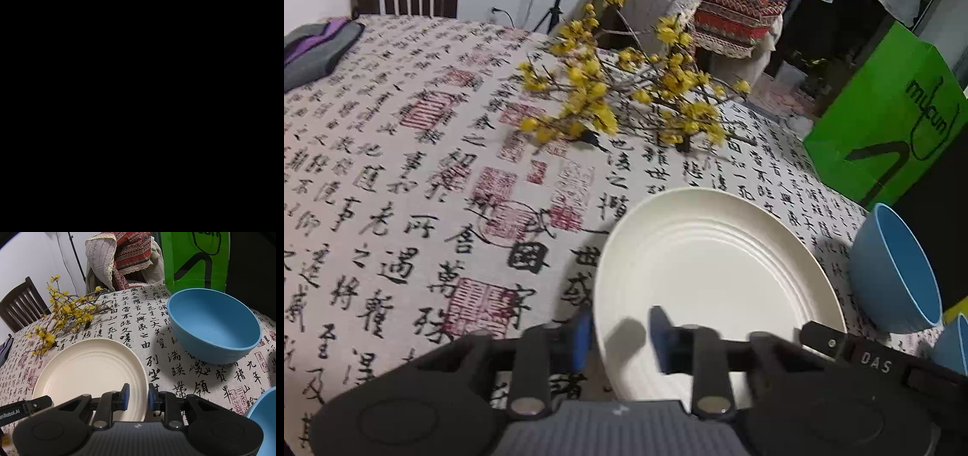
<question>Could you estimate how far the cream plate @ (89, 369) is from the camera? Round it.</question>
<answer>~19 cm</answer>
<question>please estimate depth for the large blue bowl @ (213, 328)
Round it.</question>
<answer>~22 cm</answer>
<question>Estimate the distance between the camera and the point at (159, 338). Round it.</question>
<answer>~23 cm</answer>
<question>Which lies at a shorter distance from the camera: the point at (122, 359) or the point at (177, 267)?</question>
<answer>The point at (122, 359)</answer>
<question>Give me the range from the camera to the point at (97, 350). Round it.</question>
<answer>~21 cm</answer>
